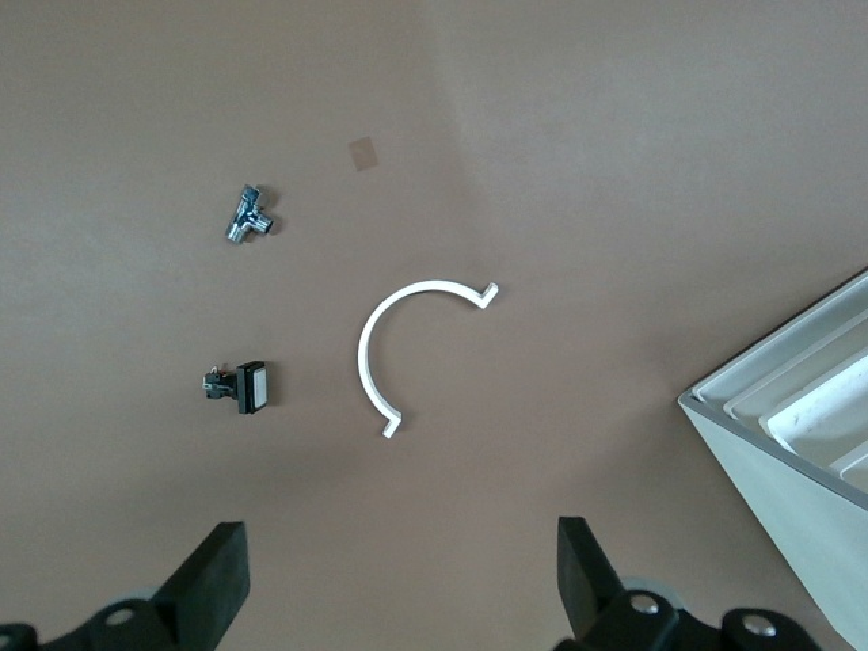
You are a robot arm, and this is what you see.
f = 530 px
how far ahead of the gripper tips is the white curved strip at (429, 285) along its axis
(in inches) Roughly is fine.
I'd say 16 in.

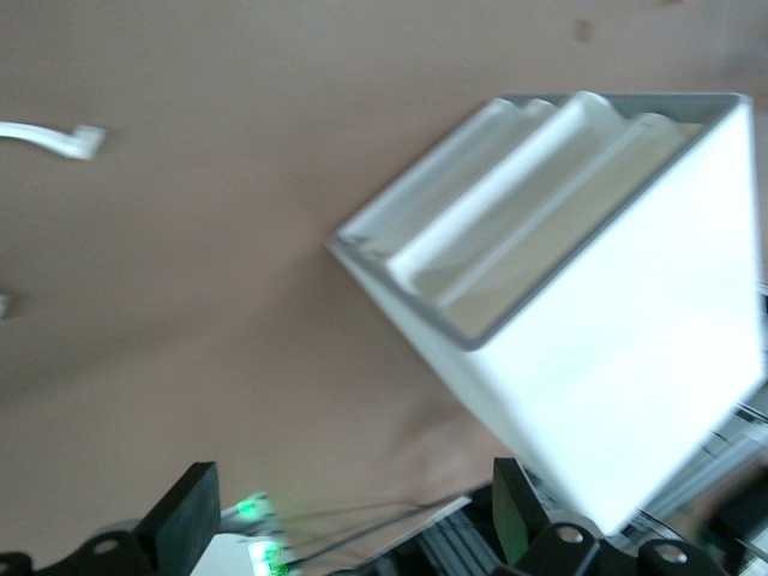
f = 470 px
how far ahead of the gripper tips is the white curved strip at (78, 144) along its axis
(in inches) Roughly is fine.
I'd say 10 in.

